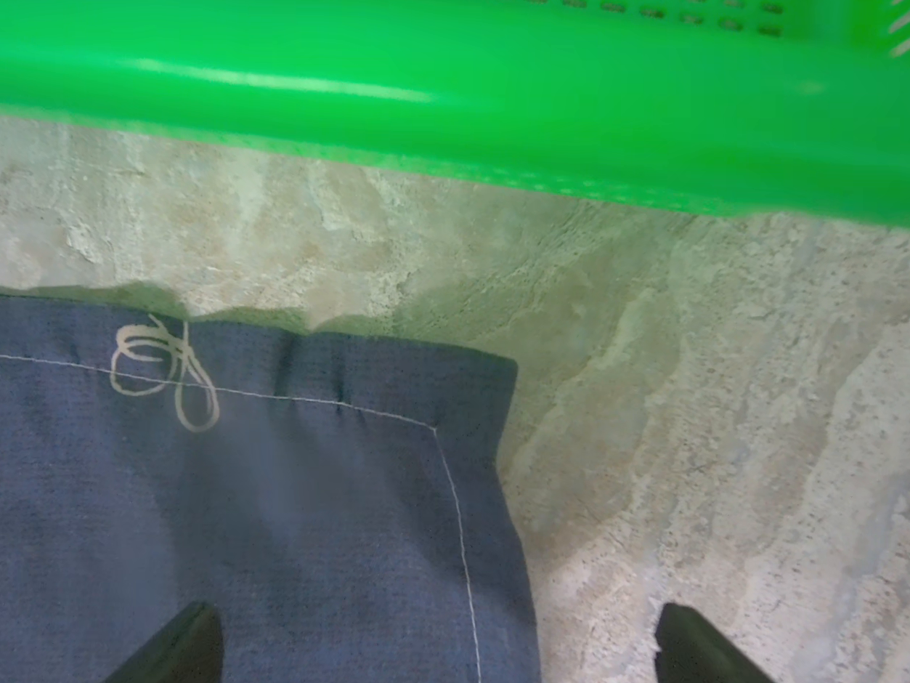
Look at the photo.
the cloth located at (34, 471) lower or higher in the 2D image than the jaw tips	Higher
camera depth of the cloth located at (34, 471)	15.0 cm
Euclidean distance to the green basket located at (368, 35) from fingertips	9.2 cm
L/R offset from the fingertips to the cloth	Left by 12.6 cm
